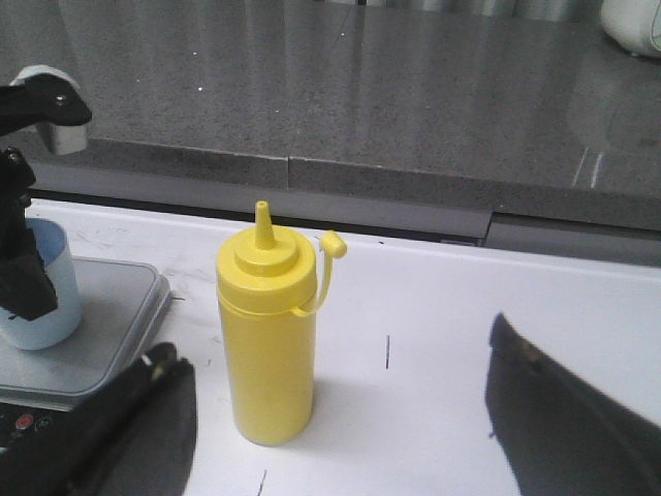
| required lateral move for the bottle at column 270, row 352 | Left. |
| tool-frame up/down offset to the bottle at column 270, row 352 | Down: 107 mm. |
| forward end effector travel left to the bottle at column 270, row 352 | 171 mm. |
